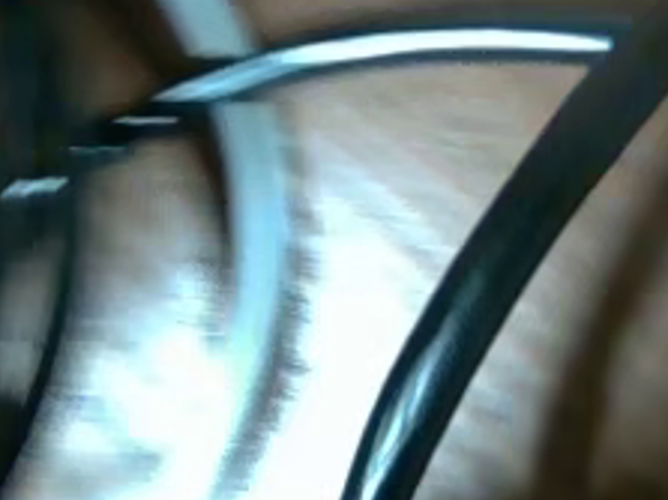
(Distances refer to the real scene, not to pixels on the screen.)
Q1. The spot at pixel x=103, y=139 is how far from the spot at pixel x=369, y=151?
A1. Around 2.7 cm

Q2. Estimate depth: the spot at pixel x=103, y=139.
A2. Around 9.7 cm

Q3. Could you estimate how far the spot at pixel x=552, y=94 is from the camera?
A3. Around 8.4 cm

Q4. what is distance of the spot at pixel x=369, y=151 to the camera
A4. Around 8.9 cm

Q5. Please report the distance between the lens and the spot at pixel x=519, y=366.
A5. Around 8.7 cm

Q6. how far away is the spot at pixel x=325, y=261 from the camera in this shot
A6. Around 9.2 cm

Q7. Using depth, how far is the spot at pixel x=552, y=94 from the spot at pixel x=519, y=366?
A7. Around 2.4 cm

